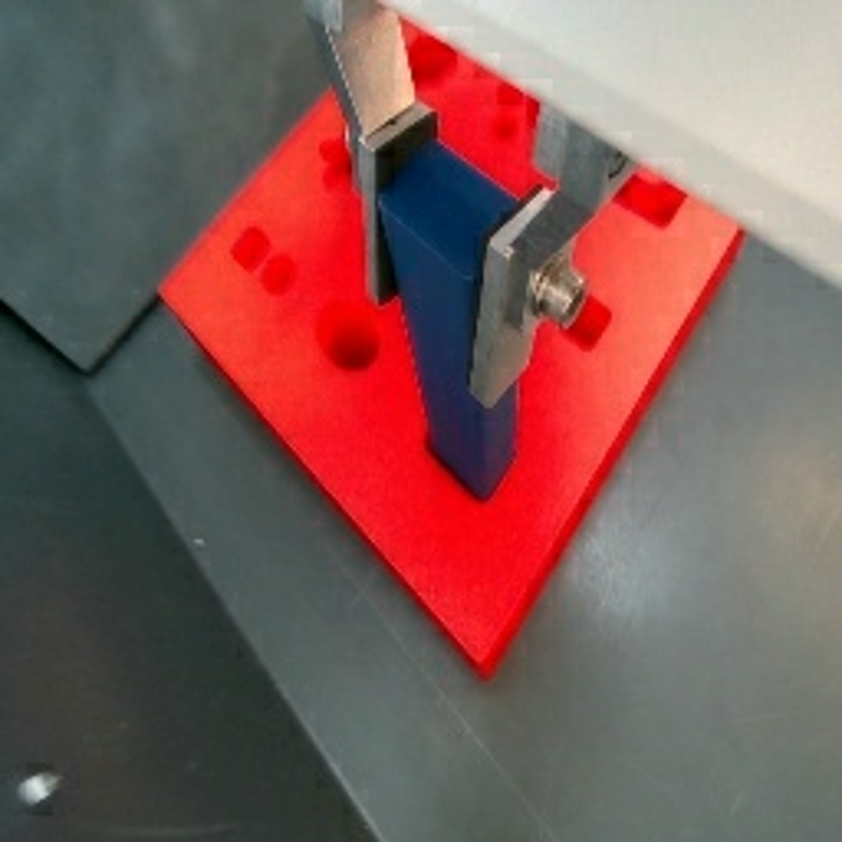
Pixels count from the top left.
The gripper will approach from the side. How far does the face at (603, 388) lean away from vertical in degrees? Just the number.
90

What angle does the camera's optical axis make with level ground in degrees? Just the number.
62

